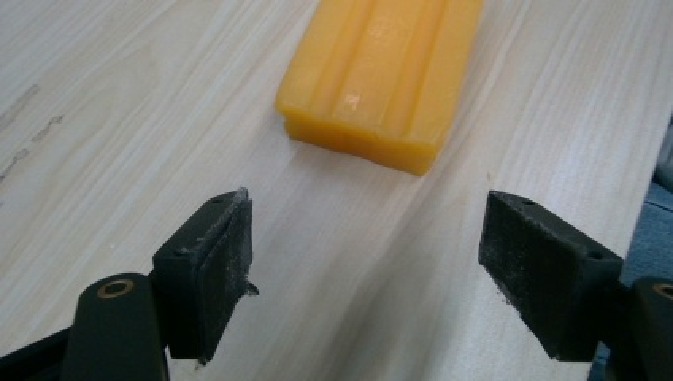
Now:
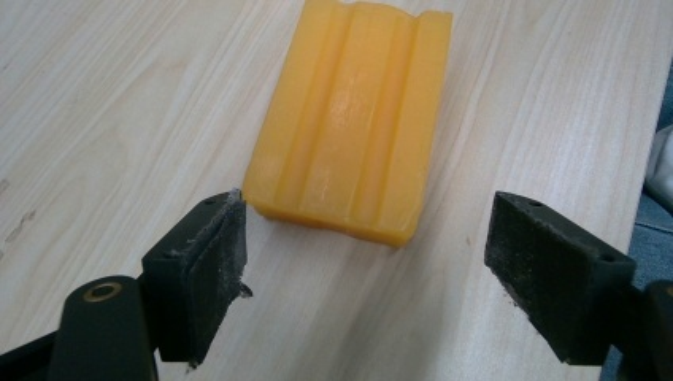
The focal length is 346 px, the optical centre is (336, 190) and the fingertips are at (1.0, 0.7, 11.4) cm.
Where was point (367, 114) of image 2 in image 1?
[404, 37]
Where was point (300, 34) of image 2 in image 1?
out of view
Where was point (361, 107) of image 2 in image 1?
[398, 31]
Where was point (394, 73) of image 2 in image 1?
[433, 5]
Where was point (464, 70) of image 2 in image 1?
[495, 23]
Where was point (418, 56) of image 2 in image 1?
out of view
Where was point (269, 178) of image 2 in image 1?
[304, 86]
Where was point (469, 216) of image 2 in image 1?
[491, 154]
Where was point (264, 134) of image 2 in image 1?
[302, 47]
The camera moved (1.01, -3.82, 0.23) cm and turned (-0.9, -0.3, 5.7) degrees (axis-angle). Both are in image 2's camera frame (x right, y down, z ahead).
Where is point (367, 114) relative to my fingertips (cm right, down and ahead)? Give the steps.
In image 1: (404, 37)
Lens distortion: small
Corrected for the turn = (404, 37) rotated by (0.9, 0.3, -5.7) degrees = (390, 24)
Disparity in y = 24 - 114 = -90 px
Pixels from centre = 24 - 190 = -166 px
Depth = (focal length × move down - pixels from centre × move ahead) / disparity = (346 × (-3.82) - (-166) × 0.23) / (-90) = (-1321.72 - (-38.18)) / (-90) = -1283.54 / (-90) = 14.3 cm
Right of the camera = (x - centre x) × depth / focal length = (367 - 336) × 14.3 / 346 = 1.3 cm
Down from the camera = (y - centre y) × depth / focal length = (114 - 190) × 14.3 / 346 = -3.1 cm
Offset = (right, down, depth) - fingertips = (1.3, -3.1, 14.3) - (1.0, 0.7, 11.4) = (0.3, -3.8, 2.9) cm
Is that point where the fingertips would close? no
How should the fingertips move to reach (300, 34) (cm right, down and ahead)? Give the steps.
In image 1: out of view, so can't triangulate
Depth ≈ 15.9 cm
Right of the camera = (x - centre x) × depth / focal length = (300 - 336) × 15.9 / 346 = -1.7 cm
Down from the camera = (y - centre y) × depth / focal length = (34 - 190) × 15.9 / 346 = -7.2 cm
Offset = (right, down, depth) - fingertips = (-1.7, -7.2, 15.9) - (1.0, 0.7, 11.4) = (-2.7, -7.9, 4.5) cm
Is that point where the fingertips would close? no
